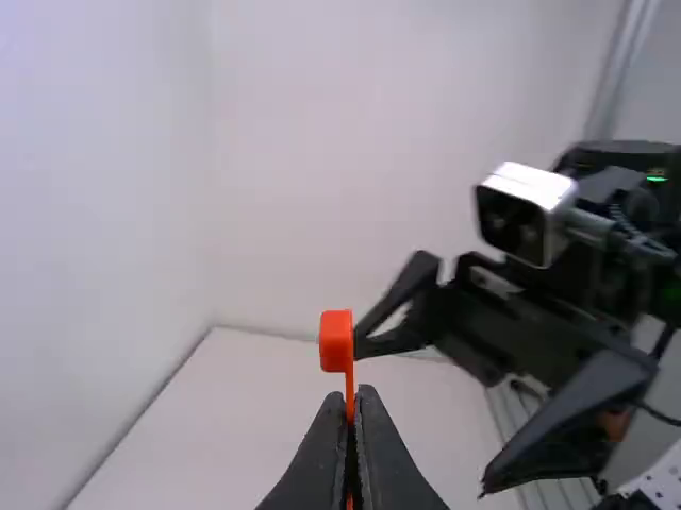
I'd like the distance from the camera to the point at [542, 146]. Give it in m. 0.848 metres
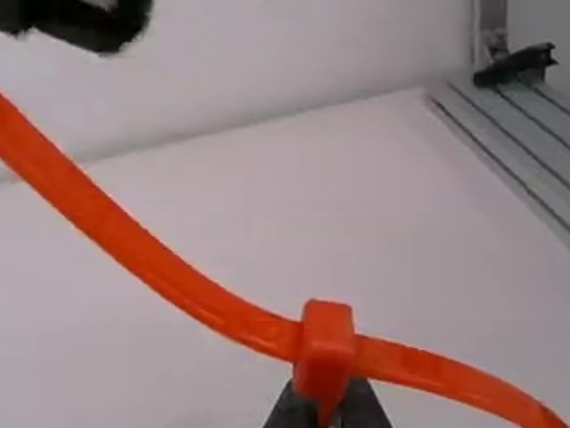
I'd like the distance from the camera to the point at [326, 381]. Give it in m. 0.085 metres
